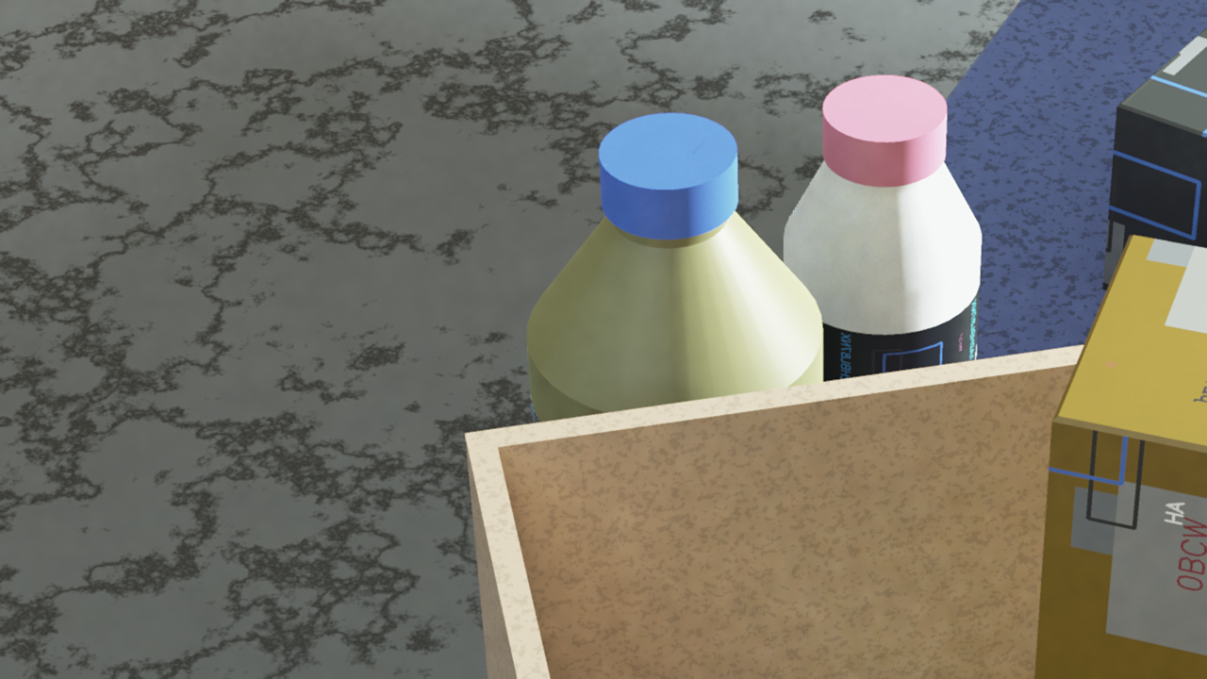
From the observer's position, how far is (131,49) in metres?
2.259

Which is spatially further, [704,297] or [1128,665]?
[704,297]

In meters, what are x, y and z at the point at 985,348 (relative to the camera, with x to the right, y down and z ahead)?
(0.110, 0.003, 0.809)

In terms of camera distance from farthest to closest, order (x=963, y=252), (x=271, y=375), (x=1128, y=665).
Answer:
1. (x=271, y=375)
2. (x=963, y=252)
3. (x=1128, y=665)

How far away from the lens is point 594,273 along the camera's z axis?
0.620 metres

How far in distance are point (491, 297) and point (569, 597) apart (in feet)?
4.438

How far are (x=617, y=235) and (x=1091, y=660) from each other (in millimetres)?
174

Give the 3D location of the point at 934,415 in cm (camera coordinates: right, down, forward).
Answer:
(7.2, 1.6, 60.9)

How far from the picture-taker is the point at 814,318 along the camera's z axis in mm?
636

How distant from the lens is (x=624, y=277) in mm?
614

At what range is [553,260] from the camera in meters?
2.002

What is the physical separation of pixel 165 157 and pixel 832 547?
1562 mm

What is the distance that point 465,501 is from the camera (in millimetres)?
1797

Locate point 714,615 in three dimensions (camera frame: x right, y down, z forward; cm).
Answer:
(2.5, 6.2, 63.3)

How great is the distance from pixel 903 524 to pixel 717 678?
0.189 feet

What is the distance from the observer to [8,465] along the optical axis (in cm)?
184.6

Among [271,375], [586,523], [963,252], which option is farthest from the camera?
[271,375]

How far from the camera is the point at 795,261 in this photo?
0.699 metres

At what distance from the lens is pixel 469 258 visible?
2009 millimetres

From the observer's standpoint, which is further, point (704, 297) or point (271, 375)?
point (271, 375)

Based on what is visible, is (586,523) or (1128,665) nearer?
(1128,665)

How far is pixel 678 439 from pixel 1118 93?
1.184 ft

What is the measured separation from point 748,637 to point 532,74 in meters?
1.589
